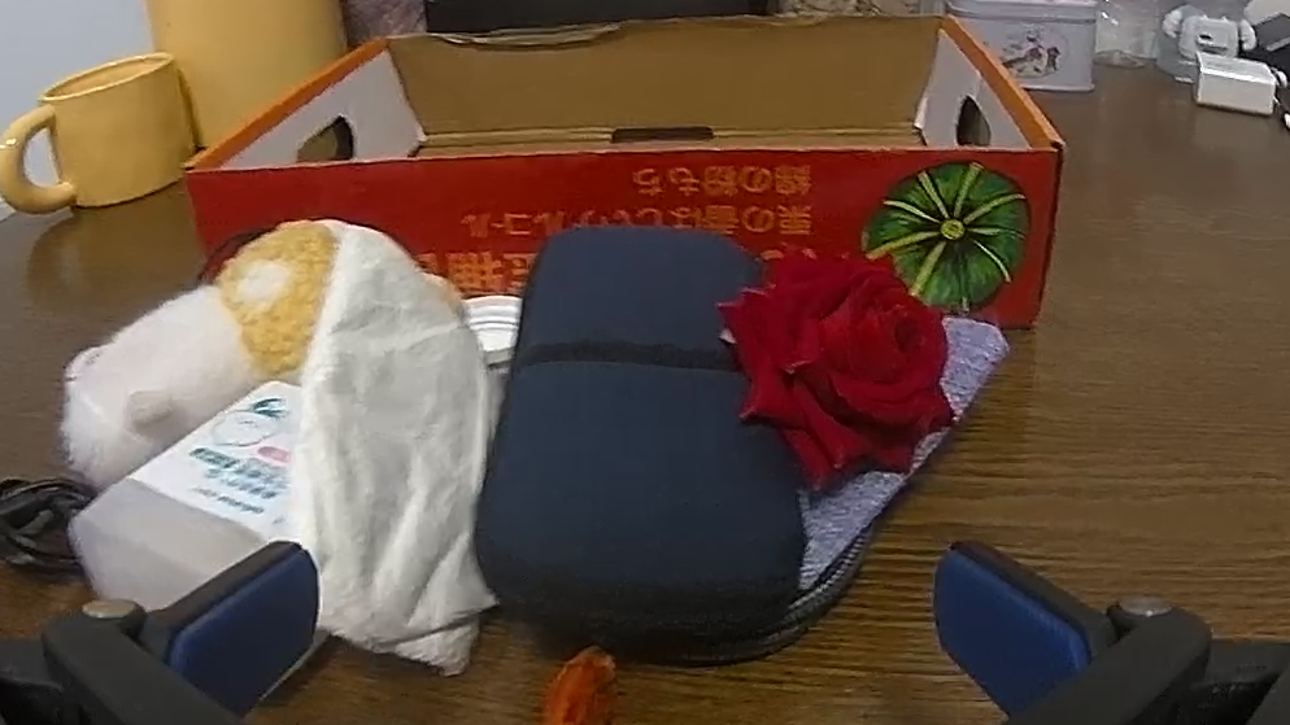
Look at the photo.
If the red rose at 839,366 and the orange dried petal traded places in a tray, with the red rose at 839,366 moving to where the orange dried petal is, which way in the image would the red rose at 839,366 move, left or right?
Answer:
left
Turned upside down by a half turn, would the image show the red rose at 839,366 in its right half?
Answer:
no
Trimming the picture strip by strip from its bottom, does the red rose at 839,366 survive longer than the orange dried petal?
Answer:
yes
